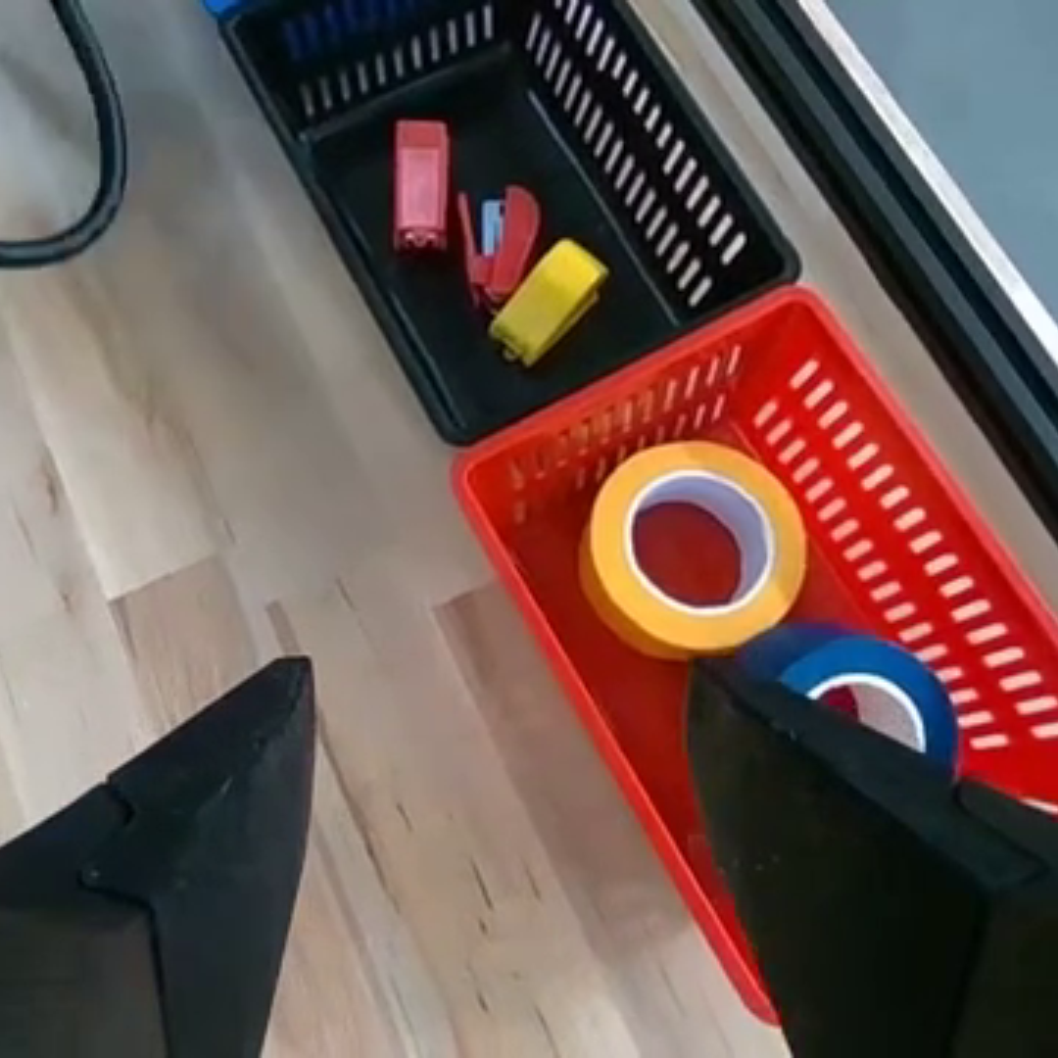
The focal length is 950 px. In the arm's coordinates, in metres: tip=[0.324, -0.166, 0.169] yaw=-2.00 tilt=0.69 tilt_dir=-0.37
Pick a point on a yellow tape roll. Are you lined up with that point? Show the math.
Yellow tape roll: at (692, 553)
Where the gripper would land if lowered vertically: (483, 789)
Offset right in the picture ≈ 0.066 m
Offset up in the picture ≈ 0.070 m
Picture right, in the arm's axes = (cos(yaw), sin(yaw)) = (cos(-2.00), sin(-2.00)) = (-0.416, -0.909)
Picture up, in the arm's axes = (-sin(yaw), cos(yaw)) = (0.909, -0.416)
Move = offset right * picture right + offset up * picture up = 0.066 * (-0.416, -0.909) + 0.070 * (0.909, -0.416) = (0.036, -0.089) m
New position = tip + move = (0.324, -0.166) + (0.036, -0.089) = (0.360, -0.255) m
Length of the move = sqrt(0.036^2 + (-0.089)^2) = 0.096 m
Lined up (within 0.02 m)? 0.096 >= 0.02, so no
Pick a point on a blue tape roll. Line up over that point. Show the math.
Blue tape roll: at (862, 683)
Where the gripper would land if lowered vertically: (483, 789)
Offset right in the picture ≈ 0.097 m
Offset up in the picture ≈ 0.024 m
Picture right, in the arm's axes = (cos(yaw), sin(yaw)) = (cos(-2.00), sin(-2.00)) = (-0.416, -0.909)
Picture up, in the arm's axes = (-sin(yaw), cos(yaw)) = (0.909, -0.416)
Move = offset right * picture right + offset up * picture up = 0.097 * (-0.416, -0.909) + 0.024 * (0.909, -0.416) = (-0.019, -0.098) m
New position = tip + move = (0.324, -0.166) + (-0.019, -0.098) = (0.305, -0.264) m
Length of the move = sqrt((-0.019)^2 + (-0.098)^2) = 0.100 m
Lined up before the move (within 0.02 m)? 0.100 >= 0.02, so no
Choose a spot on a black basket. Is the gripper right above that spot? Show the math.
Black basket: at (645, 177)
Where the gripper would land if lowered vertically: (483, 789)
Offset right in the picture ≈ 0.055 m
Offset up in the picture ≈ 0.187 m
Picture right, in the arm's axes = (cos(yaw), sin(yaw)) = (cos(-2.00), sin(-2.00)) = (-0.416, -0.909)
Picture up, in the arm's axes = (-sin(yaw), cos(yaw)) = (0.909, -0.416)
Move = offset right * picture right + offset up * picture up = 0.055 * (-0.416, -0.909) + 0.187 * (0.909, -0.416) = (0.147, -0.128) m
New position = tip + move = (0.324, -0.166) + (0.147, -0.128) = (0.471, -0.294) m
Length of the move = sqrt(0.147^2 + (-0.128)^2) = 0.195 m
Lined up (within 0.02 m)? 0.195 >= 0.02, so no
